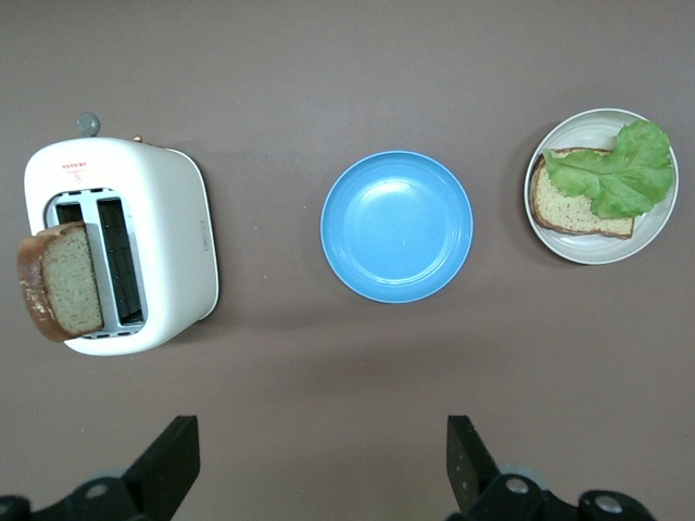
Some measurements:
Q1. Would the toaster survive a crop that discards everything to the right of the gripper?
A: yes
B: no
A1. A

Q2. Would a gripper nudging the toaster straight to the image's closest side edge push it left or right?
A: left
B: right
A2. A

